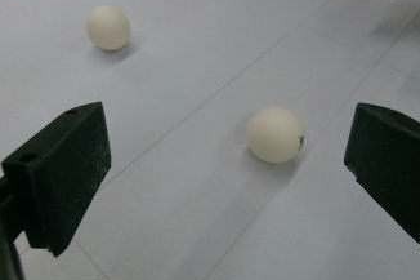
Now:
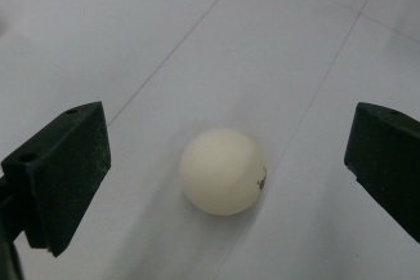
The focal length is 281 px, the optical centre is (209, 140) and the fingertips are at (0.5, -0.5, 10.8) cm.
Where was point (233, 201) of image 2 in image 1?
[280, 152]
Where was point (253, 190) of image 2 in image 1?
[295, 142]
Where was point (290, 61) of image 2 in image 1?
[323, 86]
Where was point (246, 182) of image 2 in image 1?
[292, 134]
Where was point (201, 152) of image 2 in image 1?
[264, 115]
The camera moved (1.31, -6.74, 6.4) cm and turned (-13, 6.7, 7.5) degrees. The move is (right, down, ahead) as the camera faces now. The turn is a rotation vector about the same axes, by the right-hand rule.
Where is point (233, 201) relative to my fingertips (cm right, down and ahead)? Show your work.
Same point in image 1: (280, 152)
Lens distortion: small
With the camera's turn undone = (280, 152) rotated by (13, -6.7, -7.5) degrees = (244, 81)
Parallax in y = 81 - 201 = -120 px
Pixels from centre = 81 - 140 = -59 px
Depth = (focal length * move down - pixels from centre * move ahead) / parallax = (281 * (-6.74) - (-59) * 6.4) / (-120) = (-1893.94 - (-377.6)) / (-120) = -1516.34 / (-120) = 12.6 cm
Right of the camera = (x - centre x) * depth / focal length = (233 - 209) * 12.6 / 281 = 1.1 cm
Down from the camera = (y - centre y) * depth / focal length = (201 - 140) * 12.6 / 281 = 2.7 cm
From the fingertips = (right, down, depth) - fingertips = (1.1, 2.7, 12.6) - (0.5, -0.5, 10.8) = (0.6, 3.2, 1.8) cm
Is that point where the fingertips would close? no
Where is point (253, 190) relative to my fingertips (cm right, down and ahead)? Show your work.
Same point in image 1: (295, 142)
Lens distortion: small
With the camera's turn undone = (295, 142) rotated by (13, -6.7, -7.5) degrees = (257, 69)
Parallax in y = 69 - 190 = -121 px
Pixels from centre = 69 - 140 = -71 px
Depth = (focal length * move down - pixels from centre * move ahead) / parallax = (281 * (-6.74) - (-71) * 6.4) / (-121) = (-1893.94 - (-454.4)) / (-121) = -1439.54 / (-121) = 11.9 cm
Right of the camera = (x - centre x) * depth / focal length = (253 - 209) * 11.9 / 281 = 1.9 cm
Down from the camera = (y - centre y) * depth / focal length = (190 - 140) * 11.9 / 281 = 2.1 cm
From the fingertips = (right, down, depth) - fingertips = (1.9, 2.1, 11.9) - (0.5, -0.5, 10.8) = (1.4, 2.6, 1.1) cm
Is that point where the fingertips would close? no
